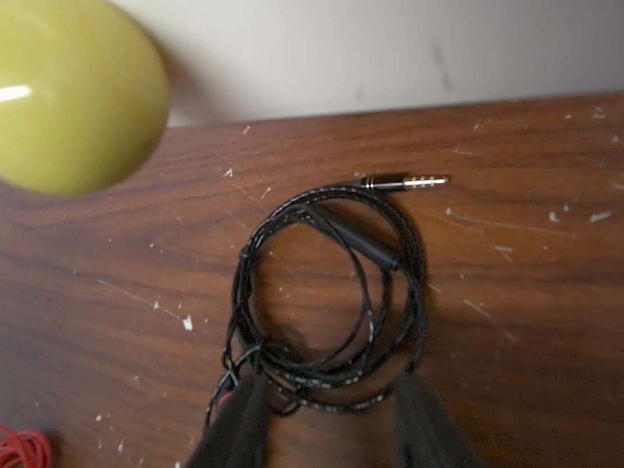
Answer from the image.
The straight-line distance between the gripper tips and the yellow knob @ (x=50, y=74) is 8.6 cm.
